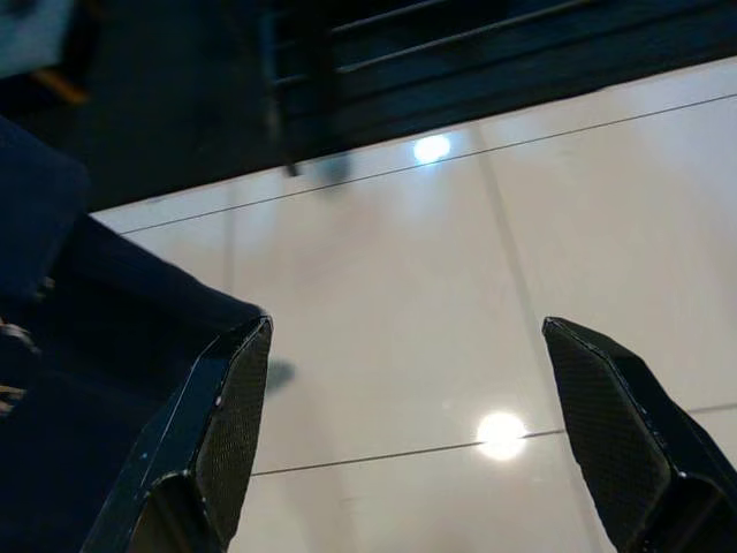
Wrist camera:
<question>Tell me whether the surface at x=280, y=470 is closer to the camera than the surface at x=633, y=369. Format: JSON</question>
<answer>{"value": false}</answer>
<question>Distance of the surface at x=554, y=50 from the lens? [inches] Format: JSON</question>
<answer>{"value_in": 37.5}</answer>
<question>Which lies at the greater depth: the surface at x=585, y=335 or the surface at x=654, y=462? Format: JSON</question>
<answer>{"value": "surface at x=585, y=335"}</answer>
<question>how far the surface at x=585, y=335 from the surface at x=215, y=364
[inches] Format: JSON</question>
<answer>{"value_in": 2.9}</answer>
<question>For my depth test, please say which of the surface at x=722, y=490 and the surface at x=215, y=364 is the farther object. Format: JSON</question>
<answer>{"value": "surface at x=215, y=364"}</answer>
